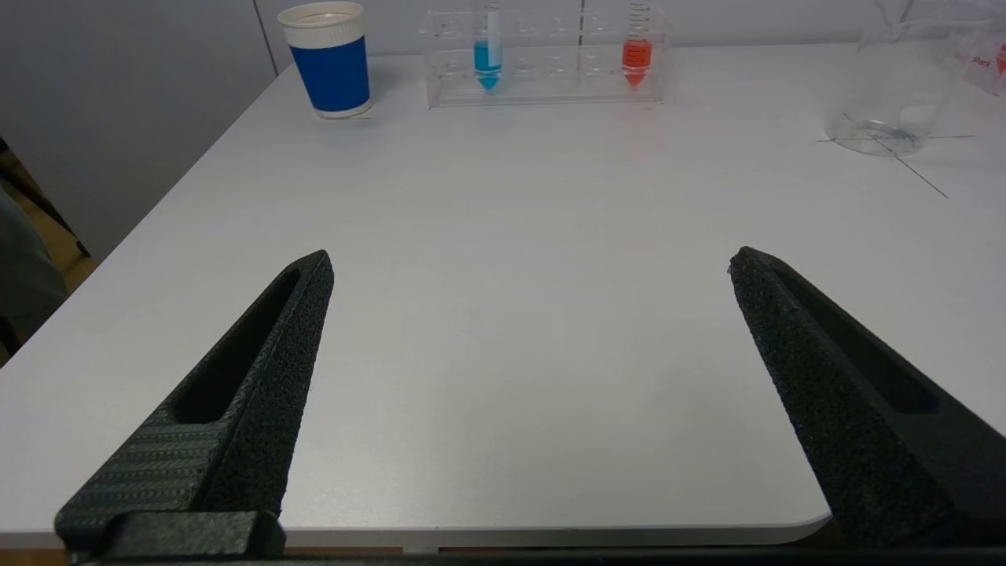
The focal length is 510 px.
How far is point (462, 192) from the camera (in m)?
0.398
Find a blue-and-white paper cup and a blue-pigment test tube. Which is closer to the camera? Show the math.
Blue-and-white paper cup: pixel (323, 24), depth: about 44.0 cm
Blue-pigment test tube: pixel (487, 49), depth: about 50.3 cm
Compare the depths: 44.0 < 50.3
Answer: blue-and-white paper cup
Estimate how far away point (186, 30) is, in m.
0.654
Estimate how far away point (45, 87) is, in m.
0.706
